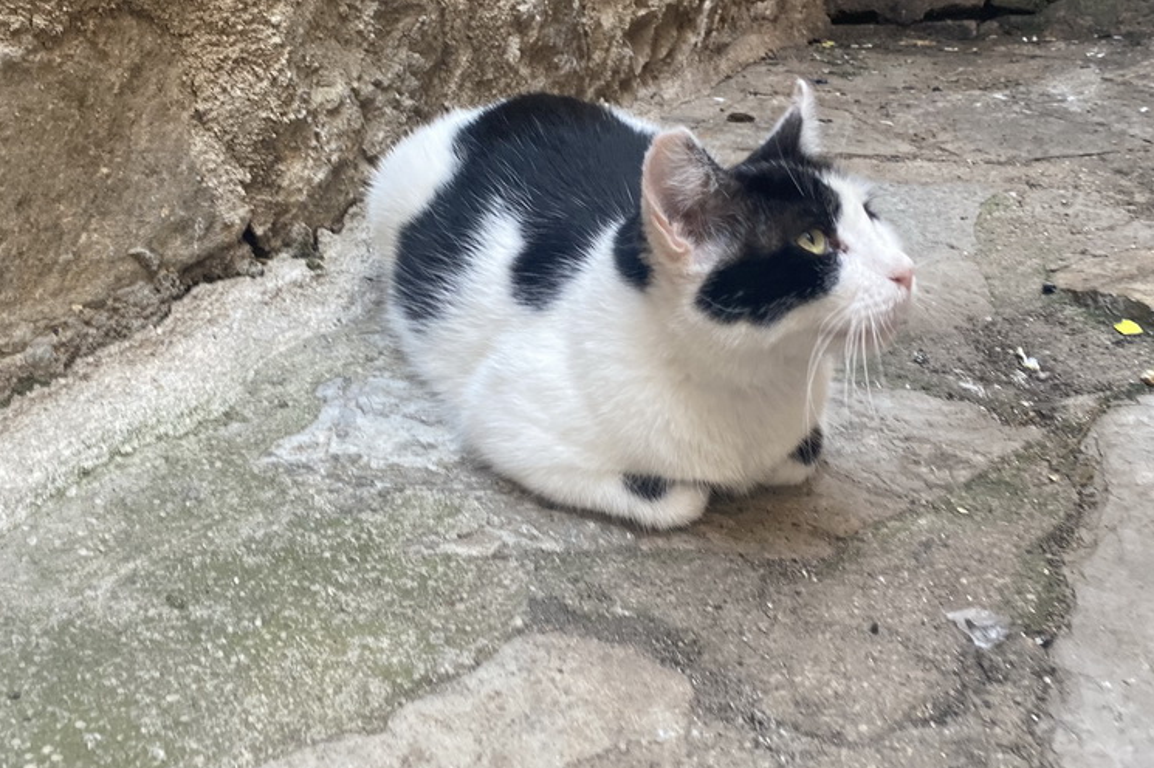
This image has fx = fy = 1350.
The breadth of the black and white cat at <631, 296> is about 193 mm.
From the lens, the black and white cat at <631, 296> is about 668 mm away.
